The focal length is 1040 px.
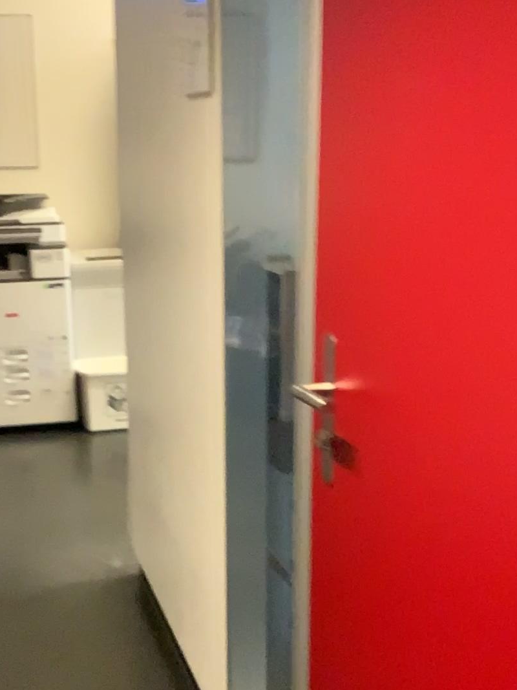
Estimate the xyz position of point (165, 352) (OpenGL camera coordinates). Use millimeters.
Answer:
(-256, -22, -2835)

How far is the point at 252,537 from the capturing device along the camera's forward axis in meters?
2.25

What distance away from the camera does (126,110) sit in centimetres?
286

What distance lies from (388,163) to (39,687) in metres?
1.91

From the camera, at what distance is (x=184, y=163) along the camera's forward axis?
8.83 feet

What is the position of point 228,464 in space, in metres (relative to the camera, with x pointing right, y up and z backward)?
(-0.07, -0.26, -2.25)

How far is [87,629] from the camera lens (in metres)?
3.03

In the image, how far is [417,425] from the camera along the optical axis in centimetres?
127

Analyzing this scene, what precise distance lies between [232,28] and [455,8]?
0.94m

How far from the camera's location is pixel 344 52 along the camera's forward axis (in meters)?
1.45

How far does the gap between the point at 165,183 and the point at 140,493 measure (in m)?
1.03

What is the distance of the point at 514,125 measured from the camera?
102 centimetres

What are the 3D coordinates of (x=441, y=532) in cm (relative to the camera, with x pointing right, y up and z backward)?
(21, -22, -121)

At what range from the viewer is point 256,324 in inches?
84.3

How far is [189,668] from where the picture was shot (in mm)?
2635
